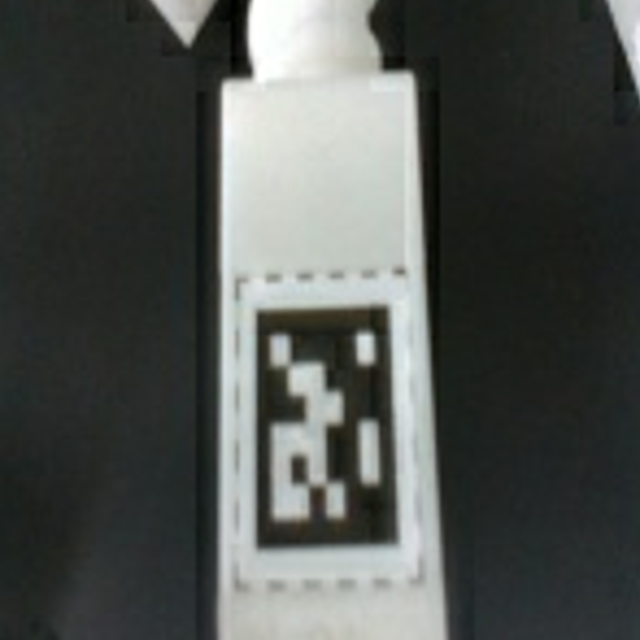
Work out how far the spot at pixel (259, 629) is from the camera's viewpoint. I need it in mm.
It's roughly 90 mm from the lens.

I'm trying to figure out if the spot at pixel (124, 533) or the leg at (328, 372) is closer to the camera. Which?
The leg at (328, 372) sits closer.

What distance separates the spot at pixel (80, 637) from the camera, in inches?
I'd estimate 4.7 in.

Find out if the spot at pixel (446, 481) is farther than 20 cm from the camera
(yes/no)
no

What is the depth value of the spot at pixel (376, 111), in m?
Its depth is about 0.106 m.

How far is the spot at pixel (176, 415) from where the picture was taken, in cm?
About 12.7 cm.

